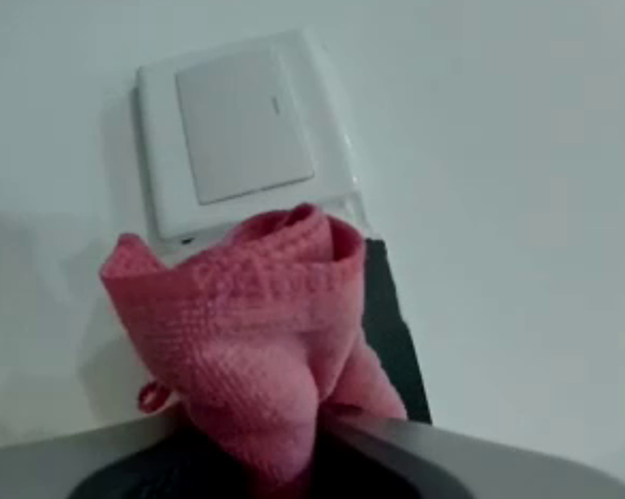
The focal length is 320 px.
**Question:** The spot at (x=506, y=198) and the cloth at pixel (x=251, y=322): which one is nearer to the camera?
**Answer:** The cloth at pixel (x=251, y=322)

**Question:** Need depth of the spot at (x=422, y=161) from the camera. In cm, please. No need to be exact.
**Answer:** Approx. 14 cm

**Question:** Find the real distance, not the image one, between the spot at (x=549, y=377) and the cloth at pixel (x=251, y=322). In cm, please. No need to be exact.
**Answer:** Approx. 15 cm

**Question:** Which has the larger distance to the camera, the spot at (x=176, y=153) or the spot at (x=300, y=397)?
**Answer:** The spot at (x=176, y=153)

